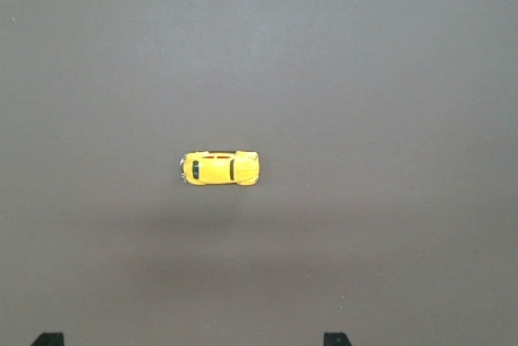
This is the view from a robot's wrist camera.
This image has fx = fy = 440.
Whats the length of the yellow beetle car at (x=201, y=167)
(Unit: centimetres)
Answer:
10.9 cm, roughly.
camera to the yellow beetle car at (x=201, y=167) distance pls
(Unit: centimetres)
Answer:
It's roughly 60.3 cm from the lens.
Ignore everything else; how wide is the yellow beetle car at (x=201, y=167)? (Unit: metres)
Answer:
Roughly 0.046 m.
